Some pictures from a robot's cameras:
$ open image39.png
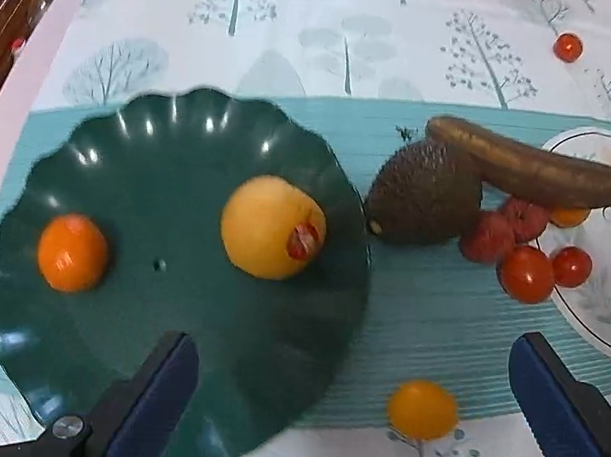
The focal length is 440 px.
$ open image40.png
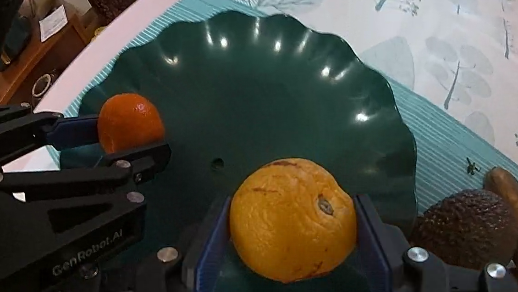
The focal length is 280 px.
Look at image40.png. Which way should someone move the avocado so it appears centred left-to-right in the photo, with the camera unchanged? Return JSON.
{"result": "left"}
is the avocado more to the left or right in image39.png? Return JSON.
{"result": "right"}
